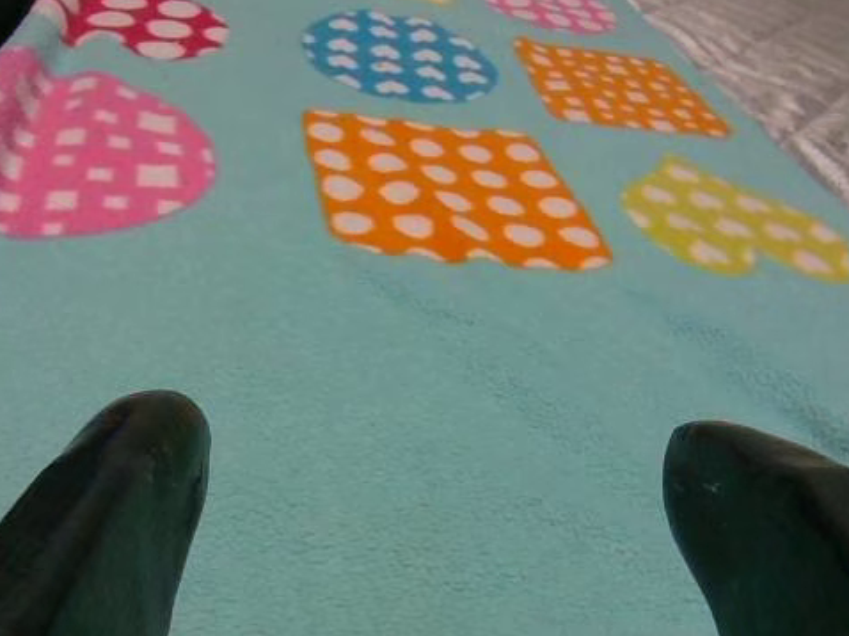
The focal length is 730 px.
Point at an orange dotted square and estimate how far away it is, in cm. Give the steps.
Position in the image: (453, 187)
Edges: (317, 179), (585, 209)
Span in the image = √((585 − 317)² + (209 − 179)²) = 270 px
Real span ≈ 13.7 cm
Distance = focal length × real span / span in the image = 730 × 13.7 / 270 = 37.0 cm
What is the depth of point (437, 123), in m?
0.415
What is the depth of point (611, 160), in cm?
42.4
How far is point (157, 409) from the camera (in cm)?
9.2
